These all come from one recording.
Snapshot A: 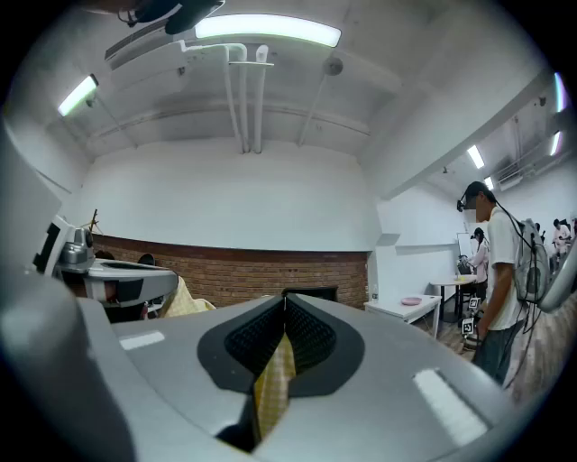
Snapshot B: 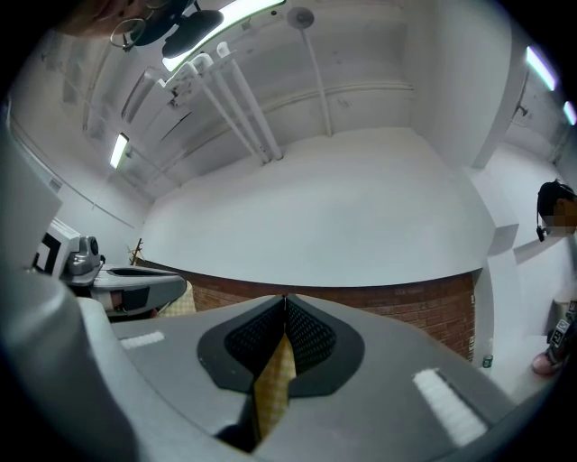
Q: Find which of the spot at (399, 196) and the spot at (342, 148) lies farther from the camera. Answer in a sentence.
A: Measured from the camera, the farther of the spot at (399, 196) and the spot at (342, 148) is the spot at (342, 148).
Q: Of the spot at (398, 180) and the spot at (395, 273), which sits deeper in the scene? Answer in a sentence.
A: Out of the spot at (398, 180) and the spot at (395, 273), the one further from the camera is the spot at (398, 180).
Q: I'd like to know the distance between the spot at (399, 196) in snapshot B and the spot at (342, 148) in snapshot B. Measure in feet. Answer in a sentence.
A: The vector from the spot at (399, 196) in snapshot B to the spot at (342, 148) in snapshot B has a length of 2.5 ft.
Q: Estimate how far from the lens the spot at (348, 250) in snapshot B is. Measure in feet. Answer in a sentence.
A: The camera is separated from the spot at (348, 250) in snapshot B by 2.7 ft.
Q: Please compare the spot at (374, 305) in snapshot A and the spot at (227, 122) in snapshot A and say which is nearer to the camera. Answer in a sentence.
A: Weighing the spot at (374, 305) in snapshot A against the spot at (227, 122) in snapshot A for camera distance, the nearer is the spot at (374, 305) in snapshot A.
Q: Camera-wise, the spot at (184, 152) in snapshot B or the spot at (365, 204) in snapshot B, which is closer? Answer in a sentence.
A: Weighing the spot at (184, 152) in snapshot B against the spot at (365, 204) in snapshot B for camera distance, the nearer is the spot at (365, 204) in snapshot B.
